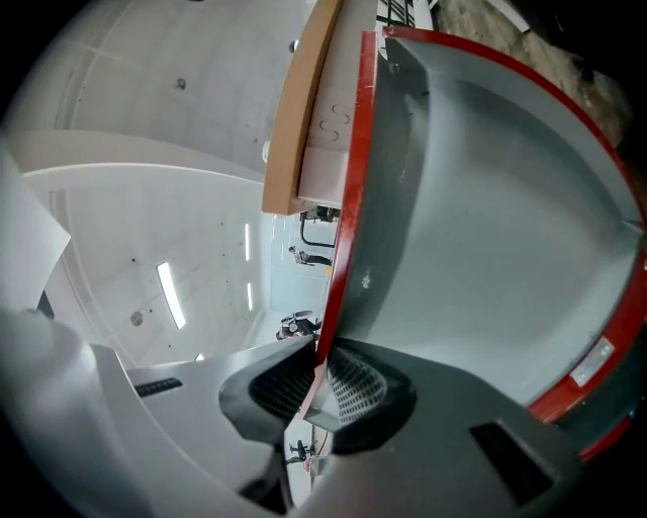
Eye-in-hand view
the spot at pixel (259, 261) vs the spot at pixel (267, 176) closest:
spot at pixel (267, 176)
farther item, the spot at pixel (277, 305) vs the spot at pixel (263, 233):
spot at pixel (277, 305)
depth at the spot at pixel (261, 238) (centimetres):
547
the spot at pixel (334, 169) / the spot at pixel (277, 305) distance (centimetres):
674
the spot at pixel (193, 246) camera range (centimetres):
304
